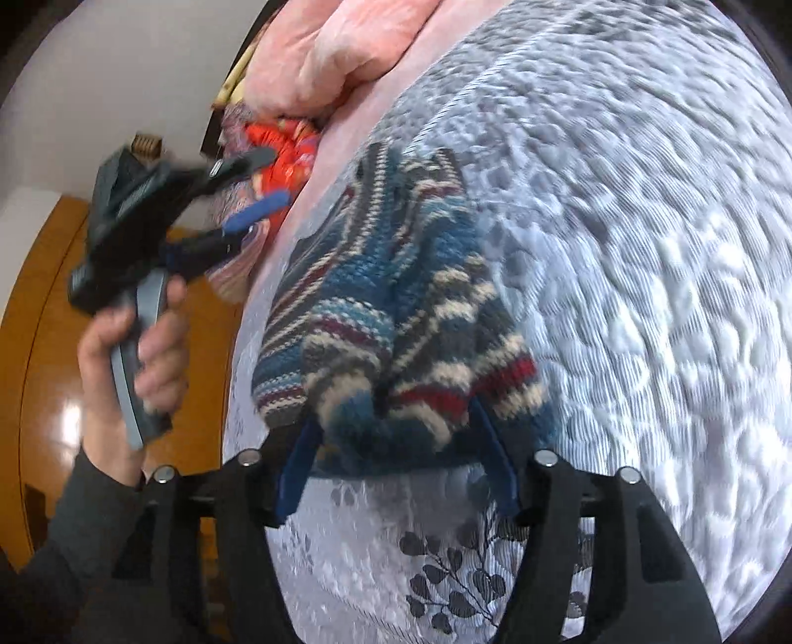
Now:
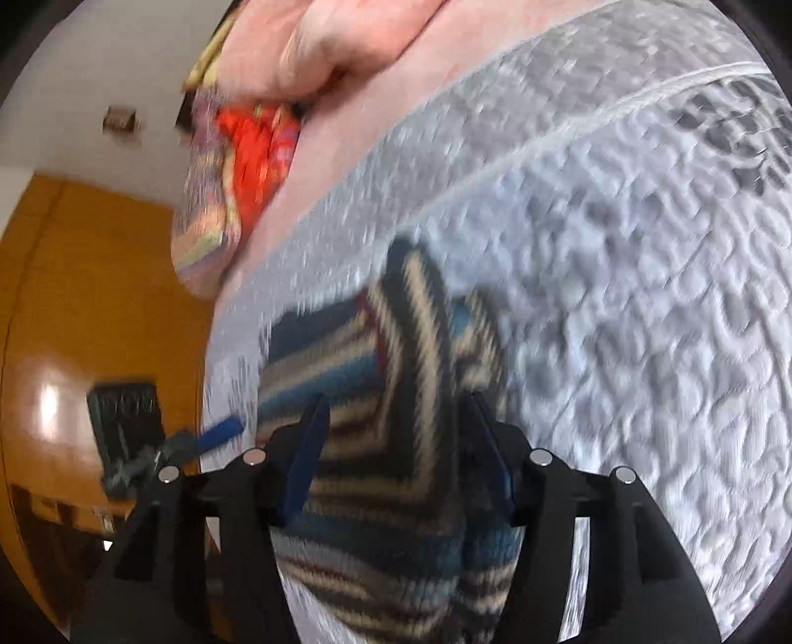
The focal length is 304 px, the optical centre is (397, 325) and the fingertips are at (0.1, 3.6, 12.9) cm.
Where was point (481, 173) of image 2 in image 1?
[451, 101]
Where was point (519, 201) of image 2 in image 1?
[474, 105]
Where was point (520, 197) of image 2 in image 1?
[475, 103]
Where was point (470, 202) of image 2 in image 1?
[445, 119]
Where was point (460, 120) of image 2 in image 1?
[437, 81]
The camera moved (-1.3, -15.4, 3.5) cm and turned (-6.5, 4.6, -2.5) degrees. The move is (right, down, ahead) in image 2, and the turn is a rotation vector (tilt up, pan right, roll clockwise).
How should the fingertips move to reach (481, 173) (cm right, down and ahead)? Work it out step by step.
Match in image 1: (451, 101)
Lens distortion: too large to triangulate
Depth by eye: about 19.9 cm
Right of the camera: about 6.2 cm
Down from the camera: about -11.2 cm
From the fingertips = (right, down, depth) - fingertips = (6.2, -11.2, 19.9) - (0.1, 3.6, 12.9) = (6.1, -14.8, 7.0) cm
Between the fingers? no
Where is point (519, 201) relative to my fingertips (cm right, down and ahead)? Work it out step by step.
Match in image 1: (474, 105)
Lens distortion: too large to triangulate
Depth by eye: about 17.2 cm
Right of the camera: about 7.8 cm
Down from the camera: about -7.9 cm
From the fingertips = (right, down, depth) - fingertips = (7.8, -7.9, 17.2) - (0.1, 3.6, 12.9) = (7.7, -11.5, 4.3) cm
Between the fingers? no
